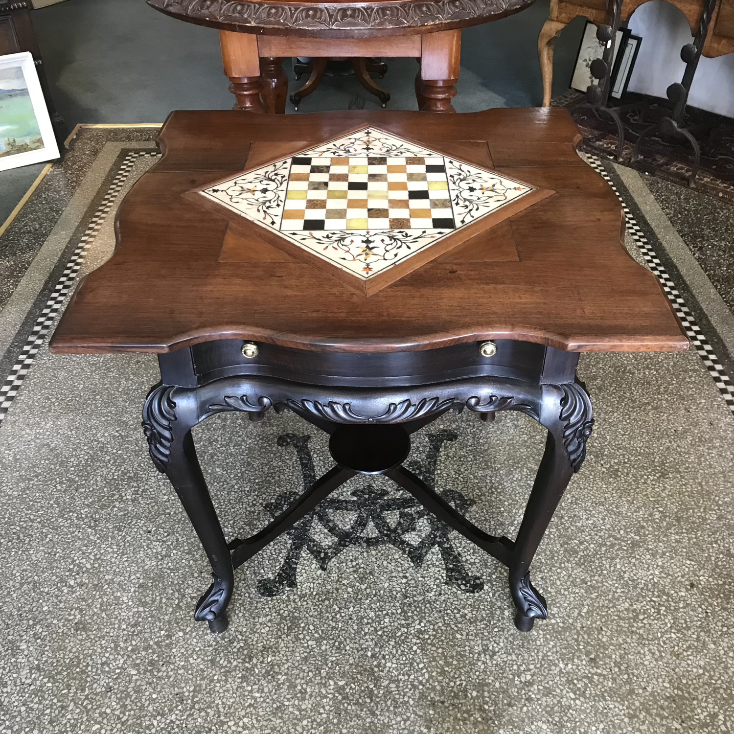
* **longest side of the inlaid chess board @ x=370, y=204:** 0.6 meters
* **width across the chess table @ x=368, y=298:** 0.9 meters
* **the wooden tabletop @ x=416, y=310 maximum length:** 0.9 meters
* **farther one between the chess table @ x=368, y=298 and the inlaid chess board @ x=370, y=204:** the inlaid chess board
